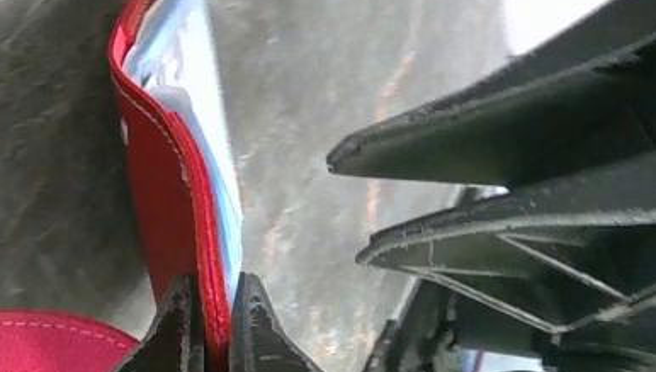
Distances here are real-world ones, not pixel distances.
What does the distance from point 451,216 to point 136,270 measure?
0.100 metres

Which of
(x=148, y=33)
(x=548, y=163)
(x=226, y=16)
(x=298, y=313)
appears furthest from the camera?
(x=298, y=313)

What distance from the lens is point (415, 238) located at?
0.636 feet

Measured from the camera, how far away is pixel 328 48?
35.2 centimetres

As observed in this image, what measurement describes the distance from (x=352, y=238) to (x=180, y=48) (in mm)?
209

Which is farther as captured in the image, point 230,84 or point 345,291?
point 345,291

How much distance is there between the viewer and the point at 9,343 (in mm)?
176

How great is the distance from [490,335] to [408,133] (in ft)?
0.999

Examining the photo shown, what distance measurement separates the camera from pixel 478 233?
0.660ft

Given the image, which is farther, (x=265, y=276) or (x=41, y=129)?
(x=265, y=276)

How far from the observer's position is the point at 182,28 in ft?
0.653

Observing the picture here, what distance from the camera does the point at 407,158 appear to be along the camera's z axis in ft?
0.732

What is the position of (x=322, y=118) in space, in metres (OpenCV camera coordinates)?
(-0.004, -0.032, 0.350)

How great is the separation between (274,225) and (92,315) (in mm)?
112

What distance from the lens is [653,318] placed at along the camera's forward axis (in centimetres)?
42.9

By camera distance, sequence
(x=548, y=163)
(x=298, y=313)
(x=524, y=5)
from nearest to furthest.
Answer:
(x=548, y=163) < (x=298, y=313) < (x=524, y=5)

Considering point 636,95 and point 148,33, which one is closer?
point 148,33

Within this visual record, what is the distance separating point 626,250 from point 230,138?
13.9 centimetres

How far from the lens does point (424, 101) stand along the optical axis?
48.2cm

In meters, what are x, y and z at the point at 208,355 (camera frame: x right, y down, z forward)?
(-0.017, 0.023, 0.100)

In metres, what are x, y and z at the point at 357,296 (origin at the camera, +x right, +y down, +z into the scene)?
(0.015, 0.058, 0.394)

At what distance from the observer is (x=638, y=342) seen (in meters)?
0.425

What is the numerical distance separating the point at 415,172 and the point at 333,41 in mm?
142
